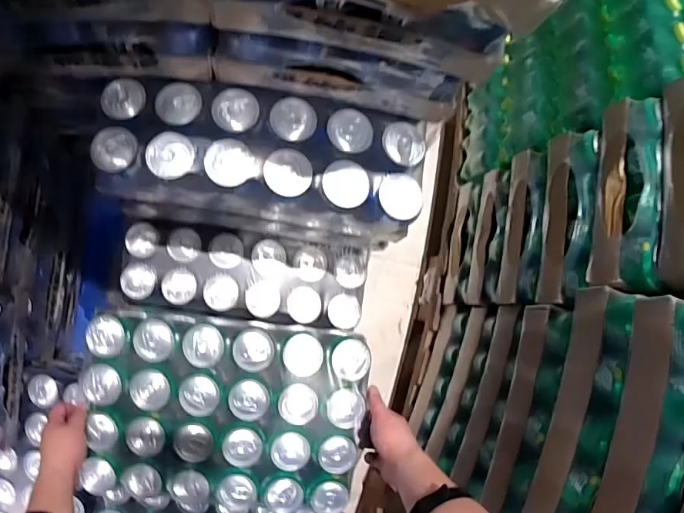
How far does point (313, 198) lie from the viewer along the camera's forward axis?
0.546m

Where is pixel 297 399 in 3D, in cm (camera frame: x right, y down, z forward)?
(-5.7, 19.2, 62.2)

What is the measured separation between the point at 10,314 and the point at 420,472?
0.605 metres

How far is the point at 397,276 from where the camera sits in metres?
1.204

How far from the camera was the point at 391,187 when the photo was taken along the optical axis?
21.73 inches

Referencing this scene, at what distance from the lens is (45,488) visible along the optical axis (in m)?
0.392

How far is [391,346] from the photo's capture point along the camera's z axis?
117.6cm

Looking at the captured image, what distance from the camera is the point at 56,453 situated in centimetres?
44.5

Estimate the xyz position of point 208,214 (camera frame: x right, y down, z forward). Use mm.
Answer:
(-198, -65, 699)

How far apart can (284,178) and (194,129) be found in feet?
0.389

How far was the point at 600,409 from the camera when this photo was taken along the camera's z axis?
467 millimetres

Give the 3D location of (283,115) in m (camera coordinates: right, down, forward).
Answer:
(-0.060, -0.164, 0.535)

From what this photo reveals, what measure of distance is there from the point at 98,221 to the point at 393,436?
71.6cm

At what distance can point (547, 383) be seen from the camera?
0.587 m

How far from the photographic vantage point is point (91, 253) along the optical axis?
2.896 ft
